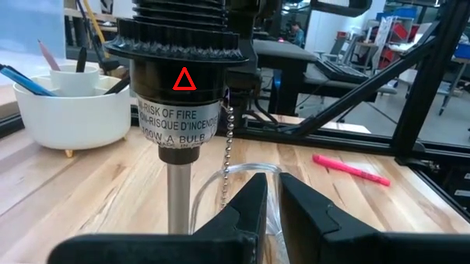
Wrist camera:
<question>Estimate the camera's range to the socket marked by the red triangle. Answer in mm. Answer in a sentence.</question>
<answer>That's 87 millimetres.</answer>
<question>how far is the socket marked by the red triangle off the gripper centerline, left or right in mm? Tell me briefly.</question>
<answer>Looks like 33 millimetres left.</answer>
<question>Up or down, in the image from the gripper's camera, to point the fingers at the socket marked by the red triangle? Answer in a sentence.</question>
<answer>Move up in the image.</answer>
